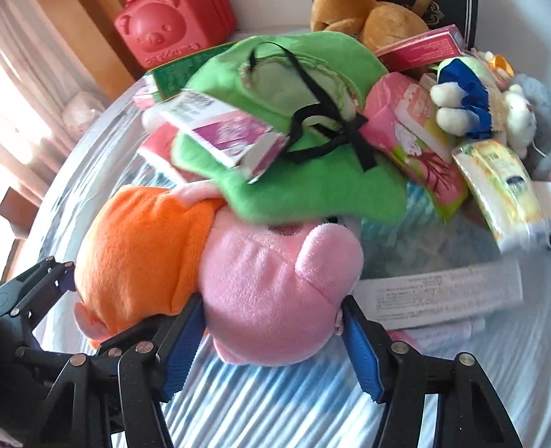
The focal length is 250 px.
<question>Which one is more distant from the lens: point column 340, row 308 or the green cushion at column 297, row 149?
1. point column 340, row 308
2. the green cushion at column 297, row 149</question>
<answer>2</answer>
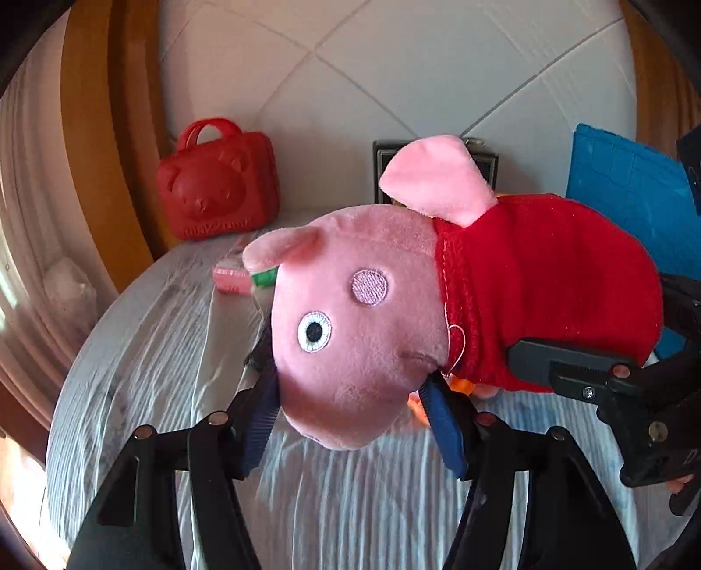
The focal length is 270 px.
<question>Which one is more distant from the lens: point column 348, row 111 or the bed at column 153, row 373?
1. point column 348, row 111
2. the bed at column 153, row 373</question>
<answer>1</answer>
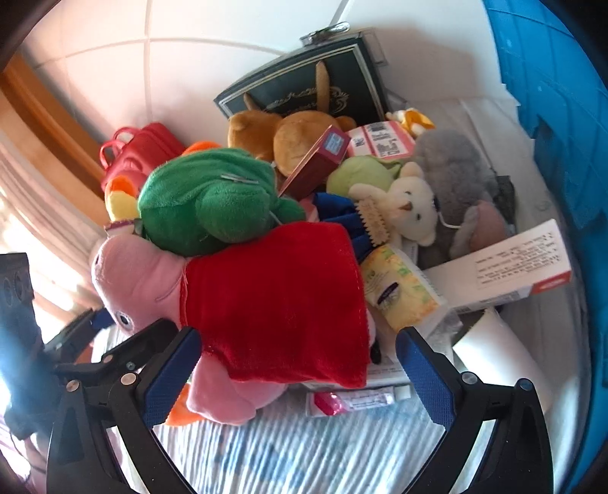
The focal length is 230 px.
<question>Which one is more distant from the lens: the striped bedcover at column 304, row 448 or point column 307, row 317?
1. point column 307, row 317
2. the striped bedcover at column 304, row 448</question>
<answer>2</answer>
